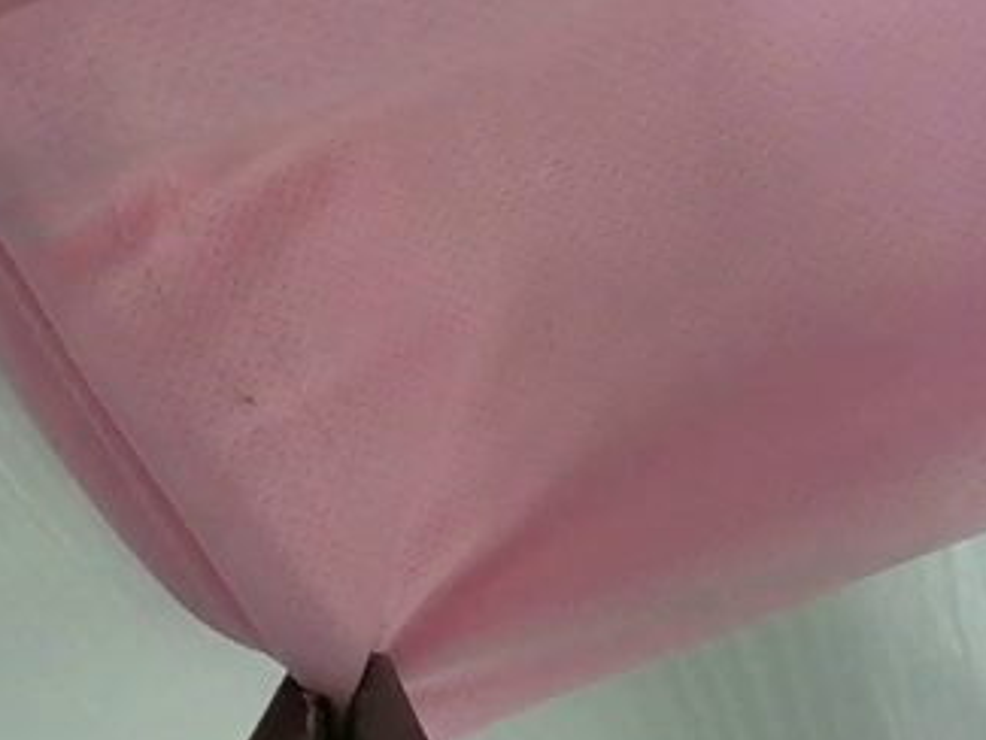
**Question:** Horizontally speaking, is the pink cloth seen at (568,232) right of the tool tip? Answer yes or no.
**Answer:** Yes

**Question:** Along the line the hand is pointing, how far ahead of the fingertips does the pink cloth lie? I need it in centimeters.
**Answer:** 4.3 cm

